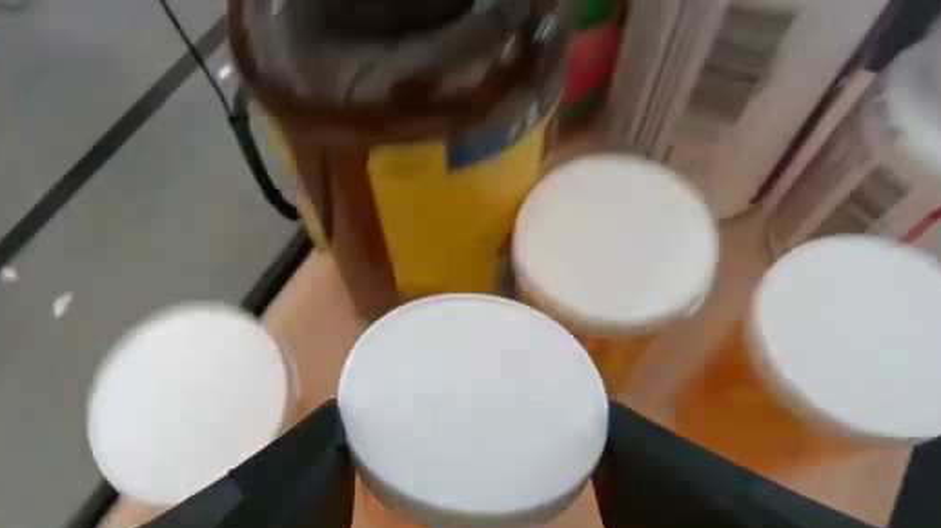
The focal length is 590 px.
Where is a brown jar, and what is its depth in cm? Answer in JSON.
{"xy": [406, 88], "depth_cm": 10.8}
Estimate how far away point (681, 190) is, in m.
0.133
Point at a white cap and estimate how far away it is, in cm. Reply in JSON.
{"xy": [472, 385], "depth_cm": 9.8}
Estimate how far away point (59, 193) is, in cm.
140.4
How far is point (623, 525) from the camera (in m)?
0.091
